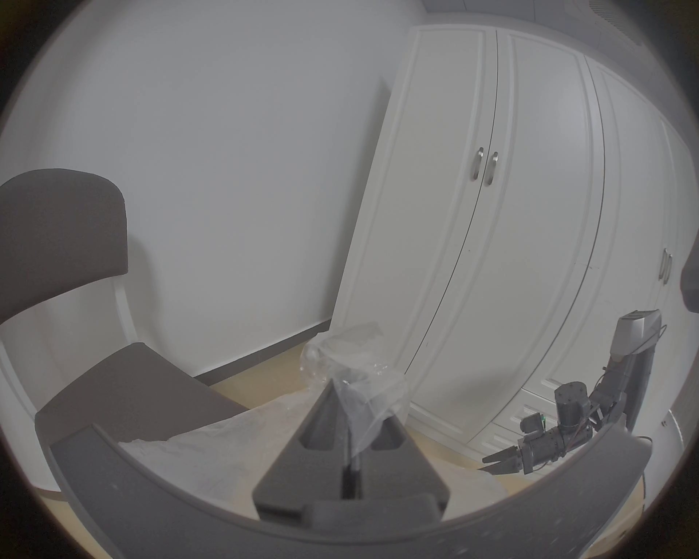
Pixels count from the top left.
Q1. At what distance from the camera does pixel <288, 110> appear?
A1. I'd estimate 0.472 meters.

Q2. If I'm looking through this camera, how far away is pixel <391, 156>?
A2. It's roughly 0.596 meters from the lens.

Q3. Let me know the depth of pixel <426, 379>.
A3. 0.635 meters from the camera.

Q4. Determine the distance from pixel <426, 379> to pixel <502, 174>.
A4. My estimate is 0.744 meters.

